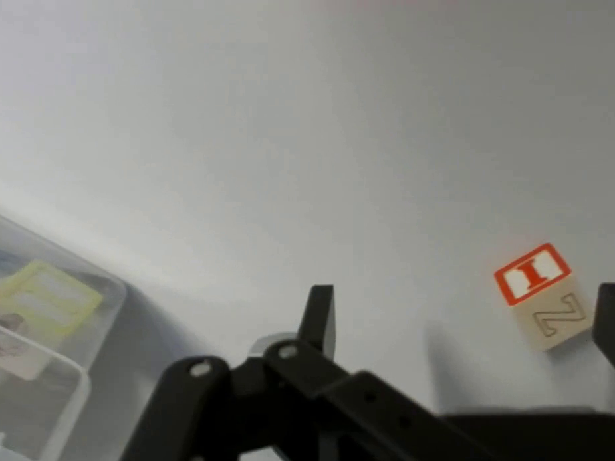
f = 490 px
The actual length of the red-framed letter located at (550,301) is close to 1.7 inches.
